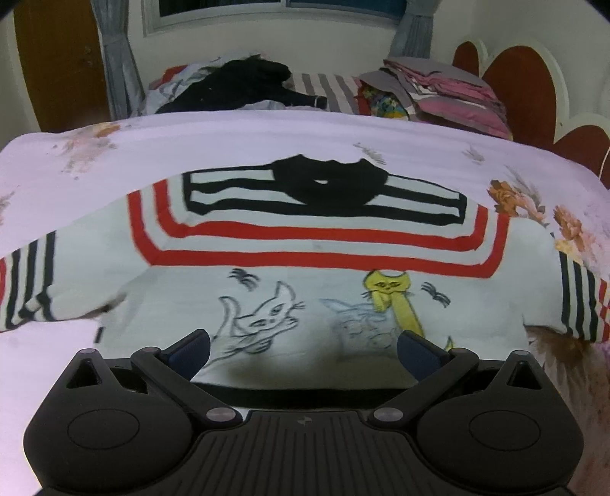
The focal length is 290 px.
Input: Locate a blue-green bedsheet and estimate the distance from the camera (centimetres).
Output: blue-green bedsheet not visible
Input: Point to the pink floral bedsheet, then give the depth in centimetres.
Output: (229, 145), 40.4 cm
Input: Depth reading at the small white knitted sweater at (305, 267)?
Output: 27.7 cm
